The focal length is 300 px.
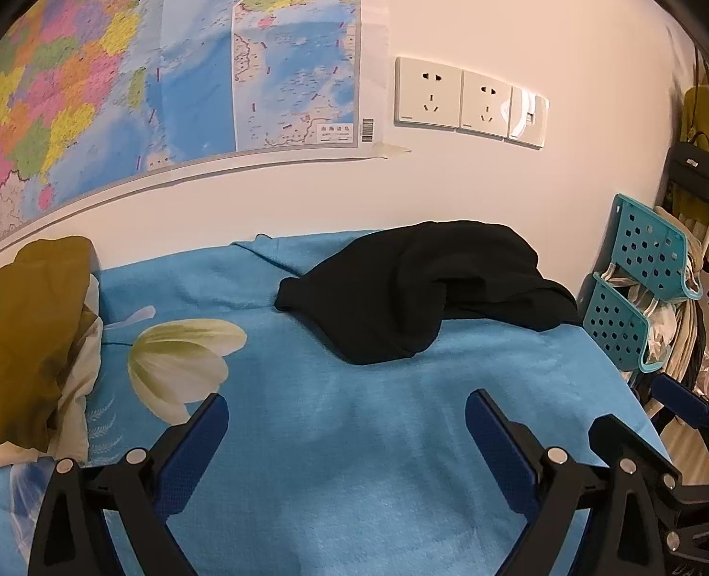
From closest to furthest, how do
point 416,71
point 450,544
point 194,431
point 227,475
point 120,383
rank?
point 194,431 → point 450,544 → point 227,475 → point 120,383 → point 416,71

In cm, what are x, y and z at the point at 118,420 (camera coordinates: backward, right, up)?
(-16.0, -18.6, -10.0)

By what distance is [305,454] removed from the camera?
15.8 cm

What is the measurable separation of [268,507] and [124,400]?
153 mm

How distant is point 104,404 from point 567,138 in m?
0.631

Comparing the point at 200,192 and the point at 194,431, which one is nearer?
the point at 194,431

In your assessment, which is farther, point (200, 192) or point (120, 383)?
point (200, 192)

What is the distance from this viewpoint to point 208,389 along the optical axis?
0.637ft

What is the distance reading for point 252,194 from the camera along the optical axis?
0.274 meters

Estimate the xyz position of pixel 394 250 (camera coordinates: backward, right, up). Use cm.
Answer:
(-28.2, 3.9, 3.6)

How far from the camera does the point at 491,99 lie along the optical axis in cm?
25.9

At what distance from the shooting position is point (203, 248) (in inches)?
11.42

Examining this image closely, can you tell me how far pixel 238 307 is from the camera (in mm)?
273

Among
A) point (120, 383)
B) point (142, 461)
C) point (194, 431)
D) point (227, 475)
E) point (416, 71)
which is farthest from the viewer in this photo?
point (416, 71)

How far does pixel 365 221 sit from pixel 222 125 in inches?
7.16

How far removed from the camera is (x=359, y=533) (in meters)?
0.118

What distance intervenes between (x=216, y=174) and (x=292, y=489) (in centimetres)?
27.3

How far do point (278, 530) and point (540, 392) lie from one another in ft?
0.693

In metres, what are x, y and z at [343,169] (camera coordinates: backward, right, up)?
(-0.283, -0.011, 0.120)

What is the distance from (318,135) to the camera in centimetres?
25.4

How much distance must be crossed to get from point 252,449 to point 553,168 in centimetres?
48.4

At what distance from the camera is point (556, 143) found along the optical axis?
312mm

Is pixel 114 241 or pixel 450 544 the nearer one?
pixel 450 544
